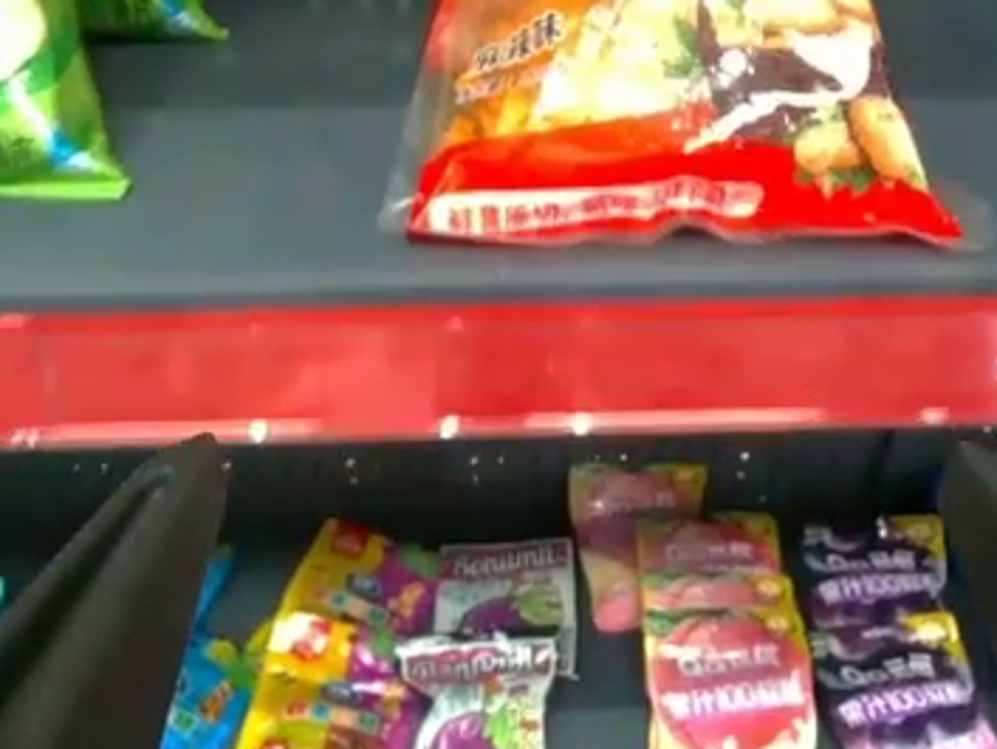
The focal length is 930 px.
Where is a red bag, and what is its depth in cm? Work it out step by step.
Position in the image: (676, 117)
Edge pixels: (420, 115), (905, 118)
Apparent size = sqrt((905 - 420)^2 + (118 - 115)^2) = 485 px
Actual size: about 15.5 cm
Depth = focal length * actual size / apparent size = 930 * 15.5 / 485 = 29.7 cm
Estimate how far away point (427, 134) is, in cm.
30.8
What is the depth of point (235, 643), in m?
0.683
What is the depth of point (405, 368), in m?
0.281
